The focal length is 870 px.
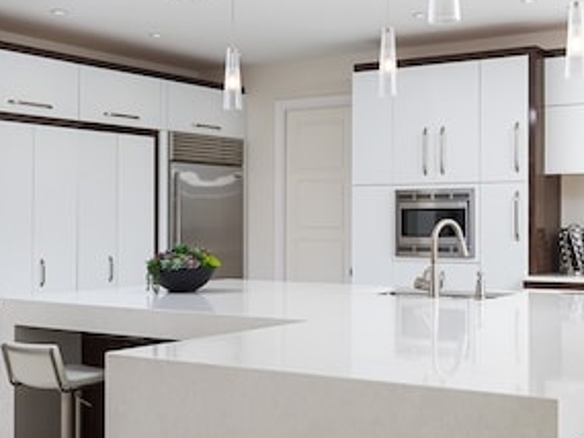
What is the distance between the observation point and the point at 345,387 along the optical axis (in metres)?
1.76

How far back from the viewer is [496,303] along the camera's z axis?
10.2 ft

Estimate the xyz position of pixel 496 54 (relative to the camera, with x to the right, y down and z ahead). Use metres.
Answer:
(1.30, -1.05, 5.46)

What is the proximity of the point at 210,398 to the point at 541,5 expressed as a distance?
390 cm

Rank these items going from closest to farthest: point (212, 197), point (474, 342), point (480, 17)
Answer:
point (474, 342) < point (480, 17) < point (212, 197)

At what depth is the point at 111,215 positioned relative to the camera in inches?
244

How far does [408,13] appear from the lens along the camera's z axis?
539 cm

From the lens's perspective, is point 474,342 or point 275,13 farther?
point 275,13

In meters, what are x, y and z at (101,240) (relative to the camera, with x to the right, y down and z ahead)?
(-1.26, 0.15, 6.12)

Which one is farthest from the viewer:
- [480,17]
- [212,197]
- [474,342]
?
[212,197]

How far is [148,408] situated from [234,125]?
5191mm

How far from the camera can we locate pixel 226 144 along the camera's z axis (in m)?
7.10

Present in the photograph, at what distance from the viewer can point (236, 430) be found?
1.95m

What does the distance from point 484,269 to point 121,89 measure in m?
2.79

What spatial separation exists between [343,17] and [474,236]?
1610 millimetres

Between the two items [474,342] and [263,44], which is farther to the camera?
[263,44]

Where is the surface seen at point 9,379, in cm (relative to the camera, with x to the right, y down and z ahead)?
(-111, 64, 364)

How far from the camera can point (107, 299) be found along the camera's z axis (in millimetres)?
3575

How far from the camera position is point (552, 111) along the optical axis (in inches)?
214

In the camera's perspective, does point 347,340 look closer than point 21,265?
Yes

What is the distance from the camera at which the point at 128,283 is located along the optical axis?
20.6 ft

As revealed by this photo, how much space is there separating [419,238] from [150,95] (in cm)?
220

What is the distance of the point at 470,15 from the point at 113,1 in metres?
2.13
